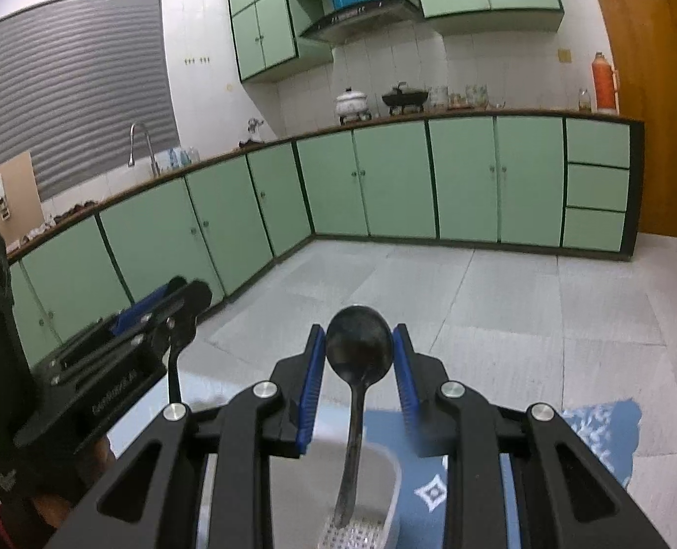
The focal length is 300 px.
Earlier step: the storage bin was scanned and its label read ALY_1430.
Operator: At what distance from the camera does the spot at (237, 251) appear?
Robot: 1.65 m.
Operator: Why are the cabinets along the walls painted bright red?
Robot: The cabinets aren't red; they are light green.
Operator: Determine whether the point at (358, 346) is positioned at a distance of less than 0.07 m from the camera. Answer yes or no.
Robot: No.
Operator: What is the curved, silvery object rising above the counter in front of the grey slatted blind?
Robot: It is a kitchen faucet.
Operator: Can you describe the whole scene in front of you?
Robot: You are in a kitchen with a run of counters and cupboards curving around the walls, with pots, glasses and a sink along the top. Your gripper is in the foreground around a utensil that stands in a pale container, and a second gripper is visible on the left. The floor is covered in large pale tiles.
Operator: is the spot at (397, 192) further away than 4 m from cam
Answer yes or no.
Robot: No.
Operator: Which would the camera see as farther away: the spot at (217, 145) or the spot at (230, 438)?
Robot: The spot at (217, 145).
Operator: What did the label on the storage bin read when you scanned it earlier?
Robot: The storage bin's label read ALY_1430.
